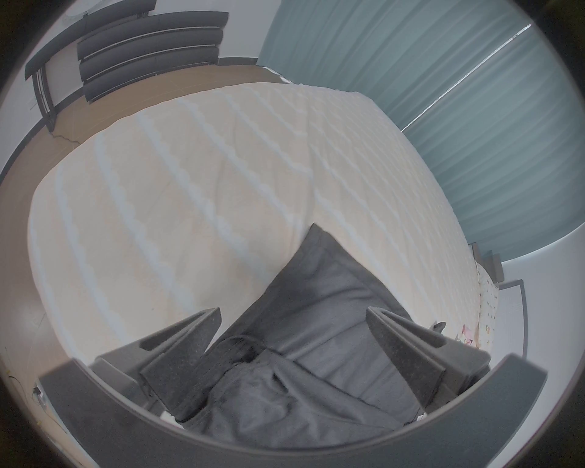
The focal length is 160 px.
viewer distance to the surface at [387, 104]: 90.5 centimeters
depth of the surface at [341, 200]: 26.2 centimeters
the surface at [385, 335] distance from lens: 6.7 centimeters
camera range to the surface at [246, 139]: 22.6 centimeters
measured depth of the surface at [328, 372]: 15.0 centimeters
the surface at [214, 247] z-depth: 15.8 centimeters
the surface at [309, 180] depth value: 24.5 centimeters
